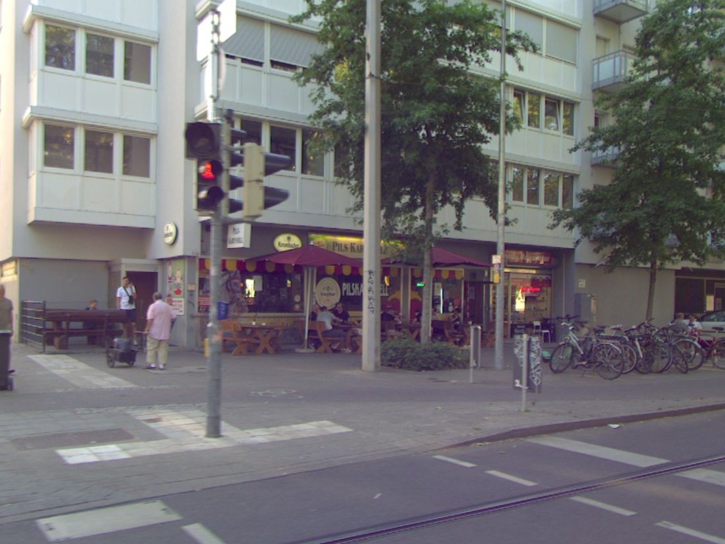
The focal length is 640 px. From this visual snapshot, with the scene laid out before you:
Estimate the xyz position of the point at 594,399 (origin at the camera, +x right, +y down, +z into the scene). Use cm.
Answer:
(342, 183, 1005)

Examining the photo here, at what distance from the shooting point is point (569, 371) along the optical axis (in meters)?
14.1

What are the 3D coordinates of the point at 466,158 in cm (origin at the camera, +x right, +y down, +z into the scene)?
(241, -258, 1584)

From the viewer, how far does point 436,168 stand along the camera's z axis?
55.3 ft

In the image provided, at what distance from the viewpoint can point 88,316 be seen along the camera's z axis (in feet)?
52.2

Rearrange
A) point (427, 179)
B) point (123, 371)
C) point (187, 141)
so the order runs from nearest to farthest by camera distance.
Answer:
point (187, 141), point (123, 371), point (427, 179)

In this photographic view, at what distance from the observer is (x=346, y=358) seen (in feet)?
49.9

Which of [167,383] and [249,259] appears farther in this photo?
[249,259]

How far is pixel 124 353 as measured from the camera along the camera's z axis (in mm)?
13011

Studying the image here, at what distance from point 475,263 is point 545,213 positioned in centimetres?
322

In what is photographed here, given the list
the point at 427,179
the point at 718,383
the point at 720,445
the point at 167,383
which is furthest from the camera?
the point at 427,179

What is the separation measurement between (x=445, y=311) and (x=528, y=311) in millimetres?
5513

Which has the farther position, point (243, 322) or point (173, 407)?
point (243, 322)

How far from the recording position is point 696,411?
9899 millimetres

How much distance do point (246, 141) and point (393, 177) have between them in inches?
371

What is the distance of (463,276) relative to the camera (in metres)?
23.9

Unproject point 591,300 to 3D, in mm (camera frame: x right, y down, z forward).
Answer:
(8768, 1086, 26366)

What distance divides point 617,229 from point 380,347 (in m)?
9.19

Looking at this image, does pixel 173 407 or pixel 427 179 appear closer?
pixel 173 407

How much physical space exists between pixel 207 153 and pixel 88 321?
487 inches

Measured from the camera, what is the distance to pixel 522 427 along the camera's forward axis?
793cm

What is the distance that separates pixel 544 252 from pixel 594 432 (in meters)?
18.4

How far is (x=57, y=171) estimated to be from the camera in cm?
1730
